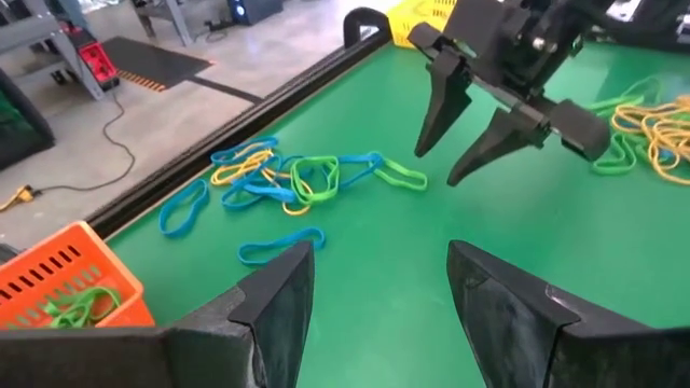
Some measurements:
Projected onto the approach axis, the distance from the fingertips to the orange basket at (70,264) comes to 15cm.
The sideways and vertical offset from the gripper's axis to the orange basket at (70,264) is 24cm left and 9cm down.
